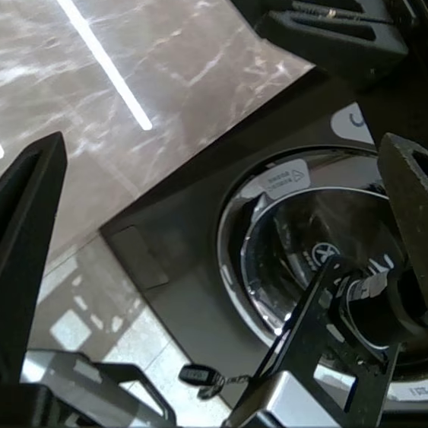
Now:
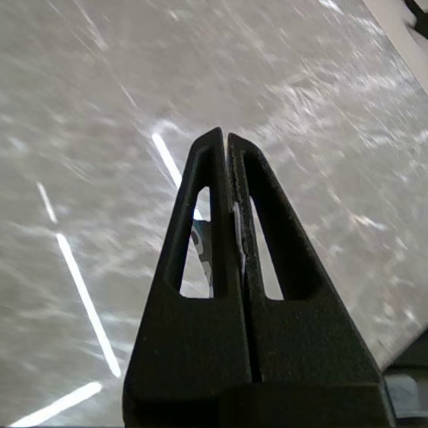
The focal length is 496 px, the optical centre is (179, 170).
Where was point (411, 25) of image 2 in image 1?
out of view
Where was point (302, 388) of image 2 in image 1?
on the gripper
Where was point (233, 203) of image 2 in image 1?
on the gripper
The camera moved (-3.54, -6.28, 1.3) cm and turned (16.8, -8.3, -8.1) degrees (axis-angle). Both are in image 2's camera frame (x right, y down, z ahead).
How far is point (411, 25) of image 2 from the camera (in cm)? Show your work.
In image 1: out of view, so can't triangulate
Depth ≈ 78.7 cm
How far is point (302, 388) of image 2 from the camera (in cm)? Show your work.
In image 1: it moves with the camera, so can't triangulate
Depth ≈ 6.4 cm
